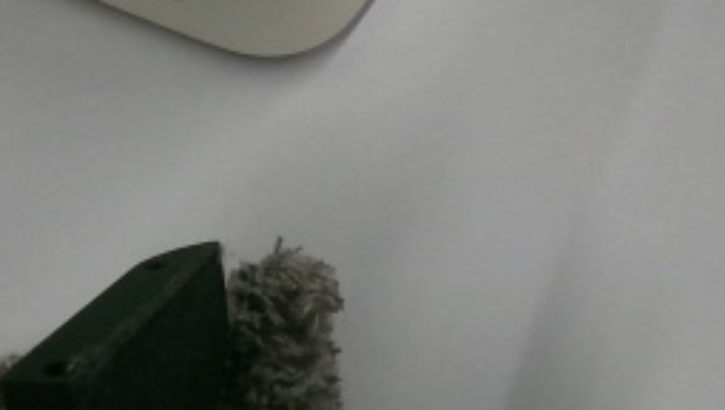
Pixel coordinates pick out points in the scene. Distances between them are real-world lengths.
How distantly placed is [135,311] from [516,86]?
158 millimetres

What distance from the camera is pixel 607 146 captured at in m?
0.191

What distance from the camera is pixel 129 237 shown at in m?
0.179

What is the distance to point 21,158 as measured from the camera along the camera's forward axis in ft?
0.632

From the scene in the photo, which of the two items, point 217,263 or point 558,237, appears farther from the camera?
point 558,237

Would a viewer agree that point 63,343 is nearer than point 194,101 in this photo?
Yes

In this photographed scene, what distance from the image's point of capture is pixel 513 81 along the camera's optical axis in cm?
20.4

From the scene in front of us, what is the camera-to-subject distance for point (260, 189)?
0.186 m

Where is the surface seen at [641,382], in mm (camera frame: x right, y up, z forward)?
(74, -47, 155)

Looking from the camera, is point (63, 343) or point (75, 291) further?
point (75, 291)

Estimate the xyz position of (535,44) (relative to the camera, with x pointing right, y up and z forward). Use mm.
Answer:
(61, 56, 212)

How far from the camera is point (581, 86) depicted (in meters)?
0.202

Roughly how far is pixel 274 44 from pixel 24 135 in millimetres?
79

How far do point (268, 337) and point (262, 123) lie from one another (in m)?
0.107

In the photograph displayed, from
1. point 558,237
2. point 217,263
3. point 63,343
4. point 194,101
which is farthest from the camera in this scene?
point 194,101

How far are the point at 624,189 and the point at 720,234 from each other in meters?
0.032

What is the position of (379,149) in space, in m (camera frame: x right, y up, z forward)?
(0.006, 0.017, 0.192)

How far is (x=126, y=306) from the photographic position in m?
0.077

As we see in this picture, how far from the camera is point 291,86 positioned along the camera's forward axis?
0.204 meters

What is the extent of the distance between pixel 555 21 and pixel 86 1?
0.529ft

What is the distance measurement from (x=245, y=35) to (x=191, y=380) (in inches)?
5.22

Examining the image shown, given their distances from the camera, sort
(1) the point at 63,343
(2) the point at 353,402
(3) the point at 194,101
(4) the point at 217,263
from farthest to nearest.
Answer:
(3) the point at 194,101 > (2) the point at 353,402 > (4) the point at 217,263 > (1) the point at 63,343

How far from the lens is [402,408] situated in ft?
0.506
